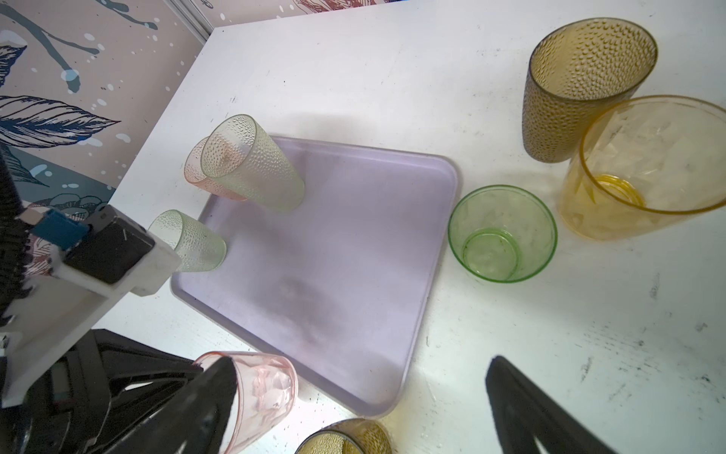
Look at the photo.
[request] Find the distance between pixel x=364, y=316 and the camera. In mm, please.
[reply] 282 mm
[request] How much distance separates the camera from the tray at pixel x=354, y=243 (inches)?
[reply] 12.5 in
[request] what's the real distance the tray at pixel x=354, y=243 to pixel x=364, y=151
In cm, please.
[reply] 12.3 cm
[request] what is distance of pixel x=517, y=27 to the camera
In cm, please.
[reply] 34.1 cm
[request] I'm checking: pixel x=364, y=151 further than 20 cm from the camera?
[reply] yep
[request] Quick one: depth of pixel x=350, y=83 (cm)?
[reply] 42.0 cm
